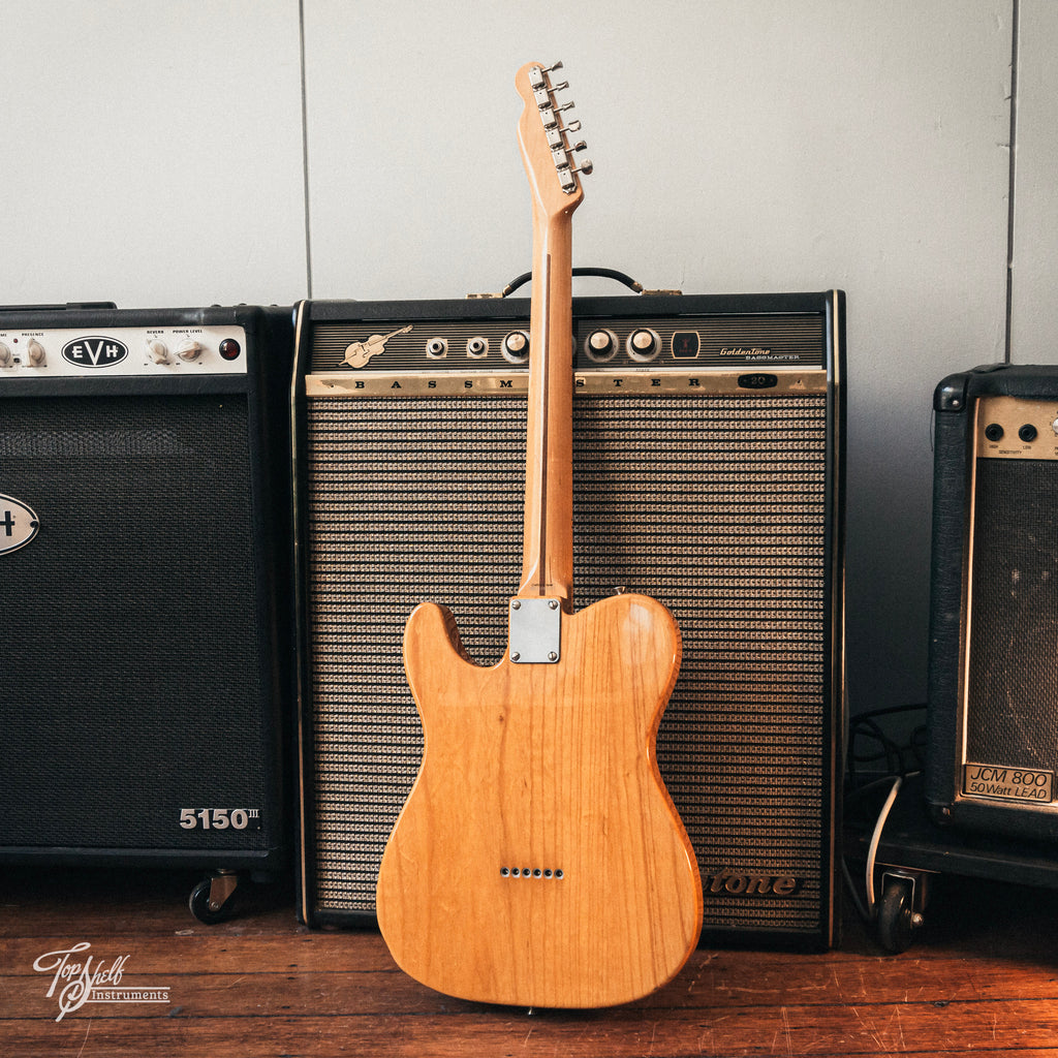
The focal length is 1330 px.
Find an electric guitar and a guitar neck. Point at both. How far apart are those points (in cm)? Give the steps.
Electric guitar: pixel (541, 729), depth: about 135.5 cm
Guitar neck: pixel (549, 338), depth: about 143.2 cm
Difference in the image plane: about 40.9 cm
Depth difference = 143.2 - 135.5 = 7.7 cm
Total distance = sqrt(difference in the image plane^2 + depth difference^2) = sqrt(40.9^2 + 7.7^2) = 41.6 cm
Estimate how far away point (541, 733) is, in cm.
135.5
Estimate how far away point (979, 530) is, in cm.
141.5
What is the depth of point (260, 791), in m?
1.539
